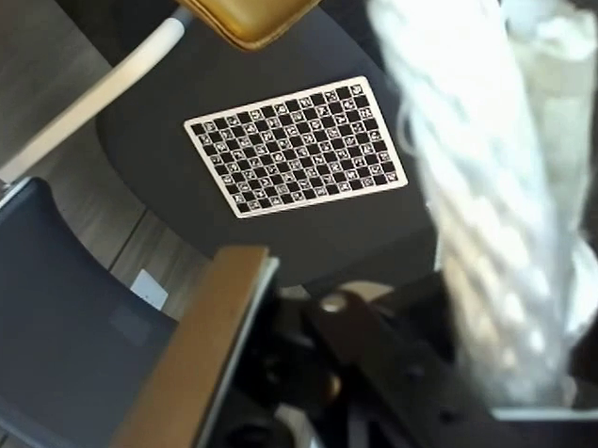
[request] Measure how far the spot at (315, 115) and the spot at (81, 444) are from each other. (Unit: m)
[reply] approx 0.572 meters
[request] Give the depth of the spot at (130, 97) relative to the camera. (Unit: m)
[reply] Its depth is about 1.084 meters.
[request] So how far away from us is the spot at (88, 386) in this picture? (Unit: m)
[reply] I'd estimate 1.053 meters.
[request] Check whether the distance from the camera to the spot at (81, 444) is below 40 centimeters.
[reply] No.
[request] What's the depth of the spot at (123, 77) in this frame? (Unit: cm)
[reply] 80.8 centimeters from the camera.
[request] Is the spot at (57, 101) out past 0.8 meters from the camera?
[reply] Yes.
